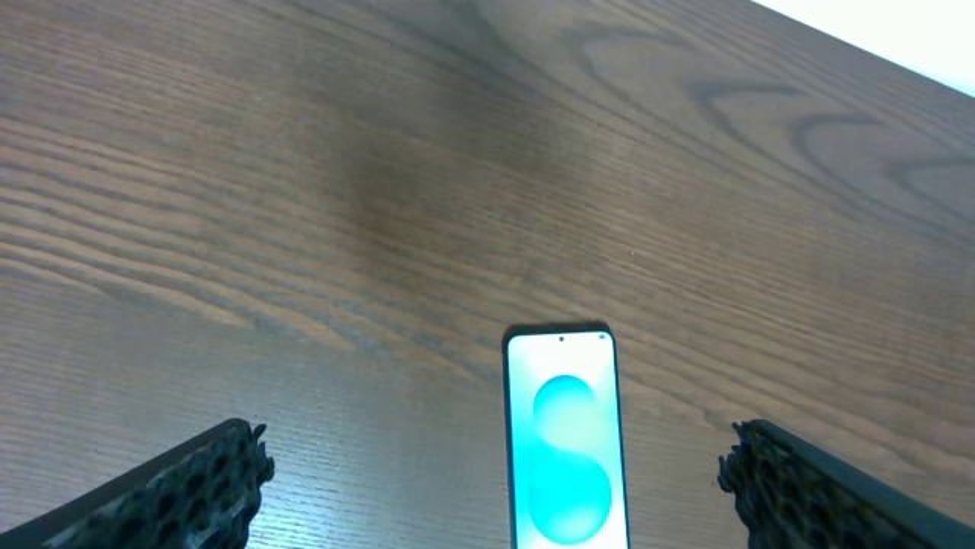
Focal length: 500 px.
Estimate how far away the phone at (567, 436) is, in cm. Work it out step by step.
True size ≈ 7.5 cm
Edge pixels: (508, 439), (622, 434)
Size in the image = √((622 − 508)² + (439 − 434)²) = 114 px
Distance from the camera = focal length × true size ÷ size in the image = 500 × 7.5 ÷ 114 = 32.9 cm
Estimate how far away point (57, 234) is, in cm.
26.6
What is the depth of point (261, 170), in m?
0.297
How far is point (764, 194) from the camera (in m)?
0.388
